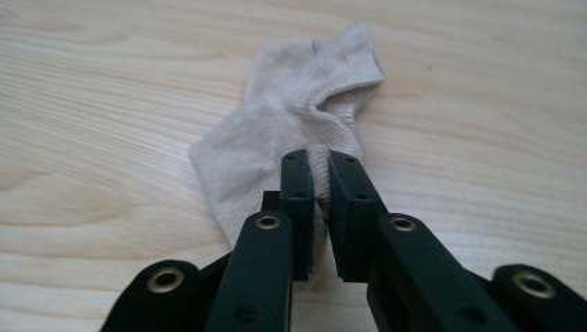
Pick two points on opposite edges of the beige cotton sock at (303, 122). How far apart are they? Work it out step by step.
Real size: about 9.6 cm
Edge pixels: (195, 170), (372, 93)
Apparent size = sqrt((372 - 195)^2 + (170 - 93)^2) = 193 px
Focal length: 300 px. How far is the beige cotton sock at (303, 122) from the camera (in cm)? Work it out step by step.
Distance from the camera = focal length * real size / apparent size = 300 * 9.6 / 193 = 14.9 cm
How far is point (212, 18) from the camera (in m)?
0.195
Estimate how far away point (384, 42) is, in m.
0.184
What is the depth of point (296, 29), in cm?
18.9
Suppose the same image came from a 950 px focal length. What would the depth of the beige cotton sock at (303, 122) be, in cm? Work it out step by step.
Distance from the camera = focal length * real size / apparent size = 950 * 9.6 / 193 = 47.3 cm
